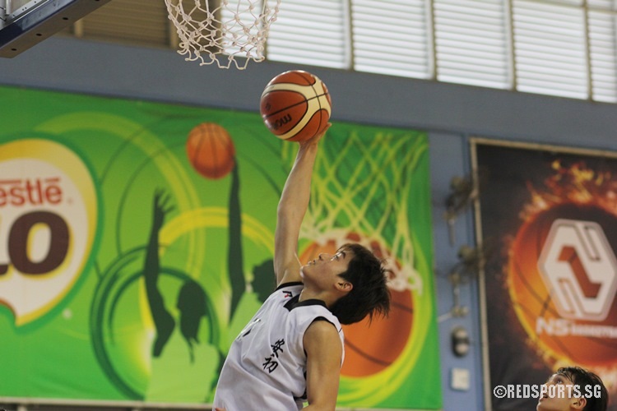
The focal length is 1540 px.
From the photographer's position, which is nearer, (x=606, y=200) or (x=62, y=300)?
(x=62, y=300)

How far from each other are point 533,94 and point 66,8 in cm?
937

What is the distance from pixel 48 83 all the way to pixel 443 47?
4.12 m

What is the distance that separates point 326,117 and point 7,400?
5605 millimetres

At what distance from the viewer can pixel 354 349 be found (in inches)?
512

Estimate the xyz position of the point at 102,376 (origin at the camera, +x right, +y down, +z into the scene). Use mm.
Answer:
(-1588, 1315, 11835)

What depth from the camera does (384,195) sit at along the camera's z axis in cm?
1366

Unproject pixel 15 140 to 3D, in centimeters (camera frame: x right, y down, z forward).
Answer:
(-231, -51, 1211)

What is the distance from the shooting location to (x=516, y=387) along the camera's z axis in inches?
536

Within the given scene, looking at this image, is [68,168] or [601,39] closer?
[68,168]

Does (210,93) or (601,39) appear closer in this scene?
(210,93)

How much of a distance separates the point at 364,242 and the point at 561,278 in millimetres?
2137

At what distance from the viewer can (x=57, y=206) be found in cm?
1215

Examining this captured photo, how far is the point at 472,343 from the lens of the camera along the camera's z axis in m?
13.7

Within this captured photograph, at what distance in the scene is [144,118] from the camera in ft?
41.7

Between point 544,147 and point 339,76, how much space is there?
7.33ft

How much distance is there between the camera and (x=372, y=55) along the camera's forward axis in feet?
46.8

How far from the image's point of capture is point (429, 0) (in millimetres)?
14711

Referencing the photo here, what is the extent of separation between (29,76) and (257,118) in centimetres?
204

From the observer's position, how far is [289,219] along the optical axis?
5.99m

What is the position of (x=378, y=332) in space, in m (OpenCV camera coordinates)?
(0.59, 1.09, 13.14)
